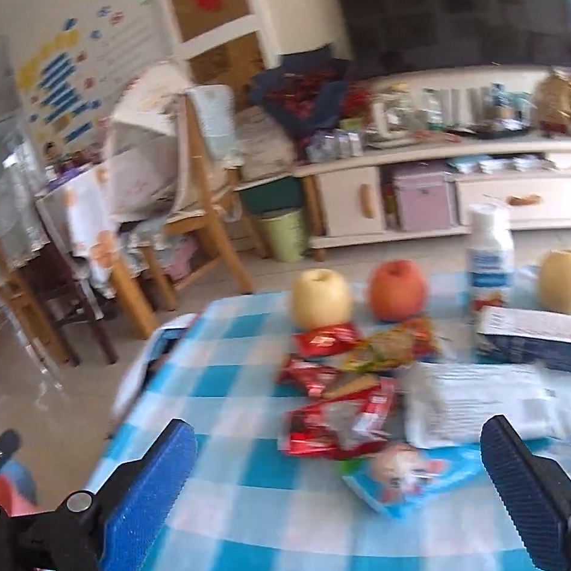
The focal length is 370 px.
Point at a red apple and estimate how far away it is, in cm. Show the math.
Position in the image: (397, 284)
Opposite edges: (368, 290), (427, 290)
Span in pixels = 427 - 368 = 59 px
Physical span ~ 7.1 cm
Distance from the camera = focal length * physical span / span in pixels = 370 * 7.1 / 59 = 44.5 cm
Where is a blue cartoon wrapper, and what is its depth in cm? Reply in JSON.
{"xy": [394, 480], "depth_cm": 25.5}
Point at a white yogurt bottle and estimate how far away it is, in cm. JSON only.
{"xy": [491, 262], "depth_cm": 36.8}
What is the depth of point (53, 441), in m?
1.07
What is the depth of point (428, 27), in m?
1.17
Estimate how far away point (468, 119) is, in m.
1.44
